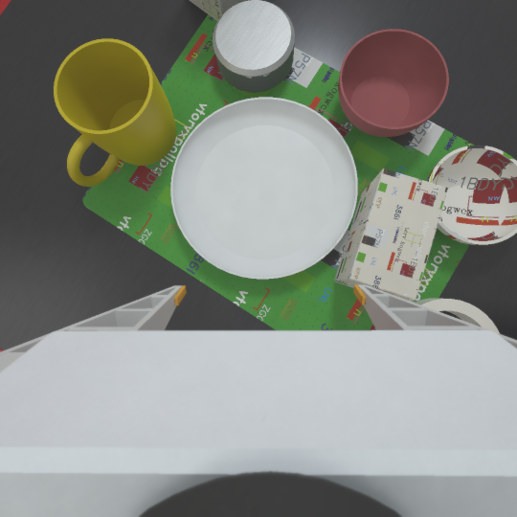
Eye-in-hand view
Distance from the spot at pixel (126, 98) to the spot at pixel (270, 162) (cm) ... 17.3
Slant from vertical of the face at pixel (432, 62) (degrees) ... 8
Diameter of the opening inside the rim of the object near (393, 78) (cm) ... 9.7
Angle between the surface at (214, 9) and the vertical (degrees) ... 0
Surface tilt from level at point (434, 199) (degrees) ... 0
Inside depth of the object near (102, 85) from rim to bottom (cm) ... 7.6
